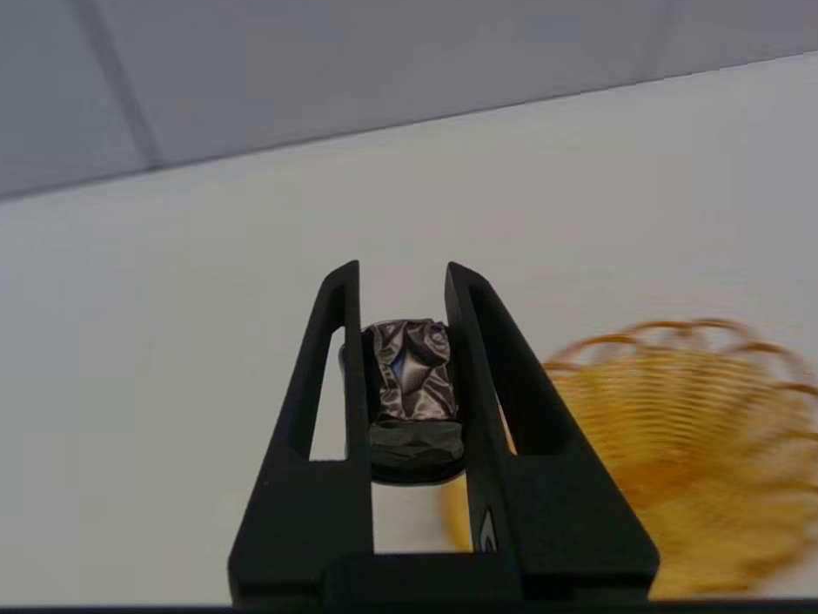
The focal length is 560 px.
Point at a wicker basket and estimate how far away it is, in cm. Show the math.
Position in the image: (715, 428)
Endpoints: (663, 322), (780, 570)
Size in the image = sqrt((780 - 663)^2 + (570 - 322)^2) = 274 px
True size: about 11.7 cm
Depth = focal length * true size / size in the image = 560 * 11.7 / 274 = 23.9 cm
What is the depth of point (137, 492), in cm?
29.8
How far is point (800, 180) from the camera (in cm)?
40.2
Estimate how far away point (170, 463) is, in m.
0.306
